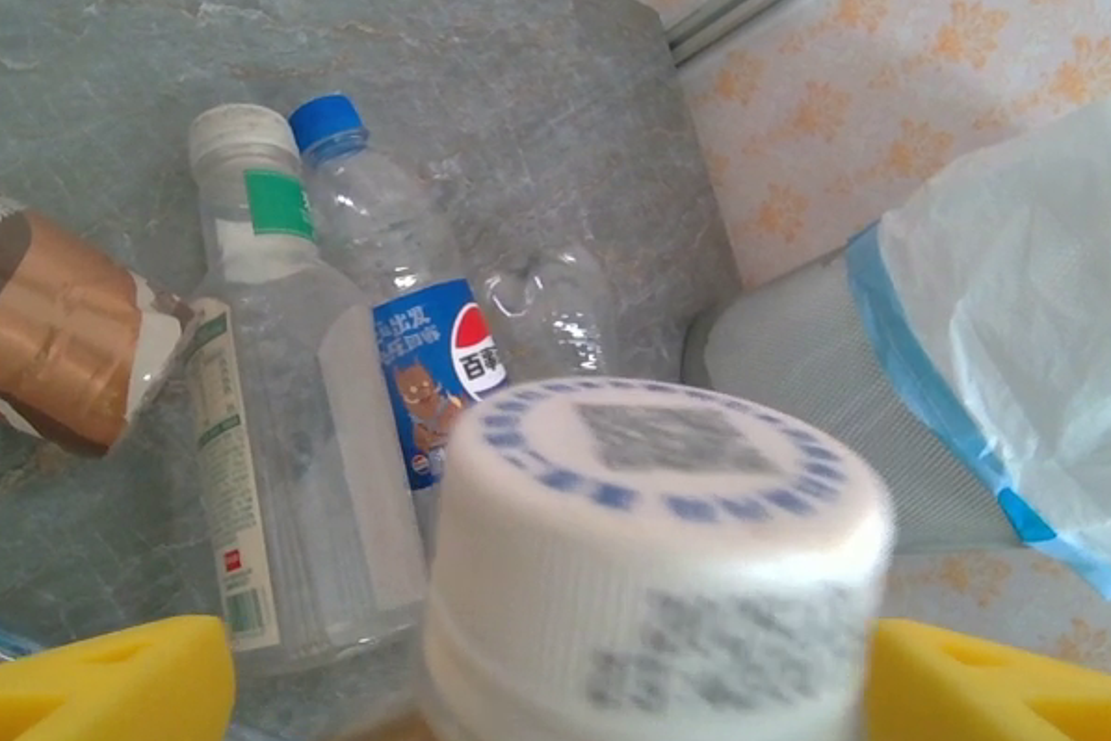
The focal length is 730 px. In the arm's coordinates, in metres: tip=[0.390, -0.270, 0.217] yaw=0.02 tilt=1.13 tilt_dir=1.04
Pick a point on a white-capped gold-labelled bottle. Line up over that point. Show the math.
White-capped gold-labelled bottle: at (658, 563)
Spot straight below the gripper: (51, 684)
Gap right in the image ≈ -0.023 m, after correcting for the viewing angle (in raw pixels, the point is right of the landing spot)
Gap up in the image ≈ 0.003 m
Image right, in the arm's axes = (cos(yaw), sin(yaw)) = (cos(0.02), sin(0.02)) = (1.000, 0.020)
Image up, in the arm's axes = (-sin(yaw), cos(yaw)) = (-0.020, 1.000)
Move = gap right × image right + gap up × image up = -0.023 × (1.000, 0.020) + 0.003 × (-0.020, 1.000) = (-0.023, 0.003) m
Target = tip + move = (0.390, -0.270) + (-0.023, 0.003) = (0.367, -0.267) m
Length of the move = √((-0.023)² + 0.003²) = 0.023 m
Lined up already (within 0.02 m)? 0.023 ≥ 0.02, so no
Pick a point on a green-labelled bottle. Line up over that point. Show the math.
Green-labelled bottle: at (268, 400)
Spot straight below the gripper: (51, 684)
Gap right in the image ≈ 0.027 m
Gap up in the image ≈ 0.084 m
Image right, in the arm's axes = (cos(yaw), sin(yaw)) = (cos(0.02), sin(0.02)) = (1.000, 0.020)
Image up, in the arm's axes = (-sin(yaw), cos(yaw)) = (-0.020, 1.000)
Move = gap right × image right + gap up × image up = 0.027 × (1.000, 0.020) + 0.084 × (-0.020, 1.000) = (0.025, 0.085) m
Target = tip + move = (0.390, -0.270) + (0.025, 0.085) = (0.415, -0.185) m
Length of the move = √(0.025² + 0.085²) = 0.089 m
Lined up already (within 0.02 m)? 0.089 ≥ 0.02, so no
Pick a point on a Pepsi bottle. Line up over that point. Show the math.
Pepsi bottle: at (417, 333)
Spot straight below the gripper: (51, 684)
Gap right in the image ≈ 0.087 m
Gap up in the image ≈ 0.134 m
Image right, in the arm's axes = (cos(yaw), sin(yaw)) = (cos(0.02), sin(0.02)) = (1.000, 0.020)
Image up, in the arm's axes = (-sin(yaw), cos(yaw)) = (-0.020, 1.000)
Move = gap right × image right + gap up × image up = 0.087 × (1.000, 0.020) + 0.134 × (-0.020, 1.000) = (0.084, 0.136) m
Target = tip + move = (0.390, -0.270) + (0.084, 0.136) = (0.474, -0.134) m
Length of the move = √(0.084² + 0.136²) = 0.160 m
Lined up already (within 0.02 m)? 0.160 ≥ 0.02, so no
